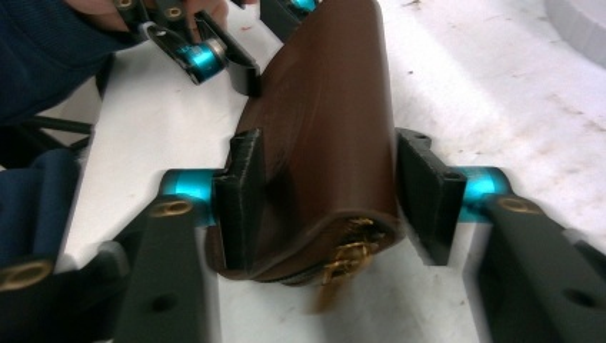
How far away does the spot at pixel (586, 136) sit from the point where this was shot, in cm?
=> 11.7
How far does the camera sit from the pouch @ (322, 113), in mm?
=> 95
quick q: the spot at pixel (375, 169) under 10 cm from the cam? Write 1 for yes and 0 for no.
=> 1
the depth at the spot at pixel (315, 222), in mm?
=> 81
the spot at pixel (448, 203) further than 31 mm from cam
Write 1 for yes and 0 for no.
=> 1
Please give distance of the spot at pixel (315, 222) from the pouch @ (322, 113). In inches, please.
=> 1.3
